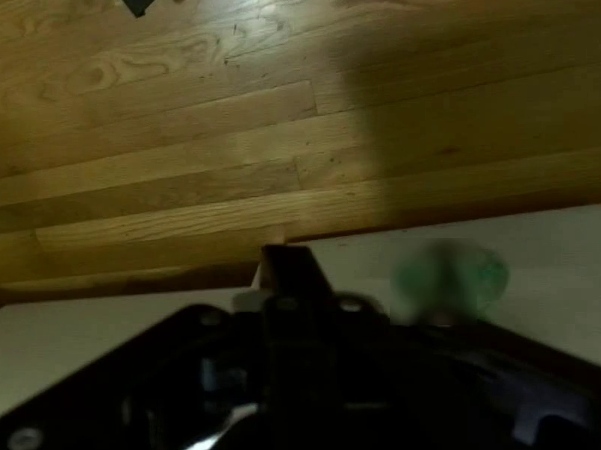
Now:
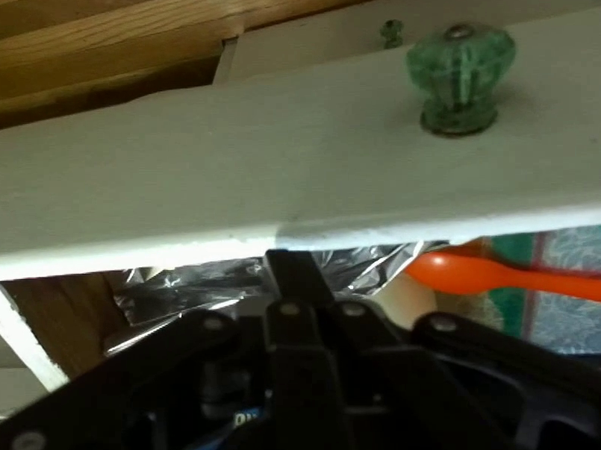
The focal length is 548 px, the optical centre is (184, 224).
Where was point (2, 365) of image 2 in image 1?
out of view
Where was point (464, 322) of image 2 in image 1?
on the gripper
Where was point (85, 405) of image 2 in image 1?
on the gripper
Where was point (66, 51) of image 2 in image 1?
[108, 242]
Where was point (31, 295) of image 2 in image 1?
out of view
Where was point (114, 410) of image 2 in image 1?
on the gripper
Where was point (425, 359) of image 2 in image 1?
on the gripper
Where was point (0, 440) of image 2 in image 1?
on the gripper
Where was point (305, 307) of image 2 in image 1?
on the gripper
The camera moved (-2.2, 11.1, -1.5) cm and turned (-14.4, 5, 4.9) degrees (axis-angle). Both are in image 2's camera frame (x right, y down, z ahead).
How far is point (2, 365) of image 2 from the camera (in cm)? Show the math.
Same point in image 1: out of view, so can't triangulate
Estimated depth ~ 51.8 cm
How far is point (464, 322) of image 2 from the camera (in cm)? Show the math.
Same point in image 1: it moves with the camera, so can't triangulate
Estimated depth ~ 12.0 cm
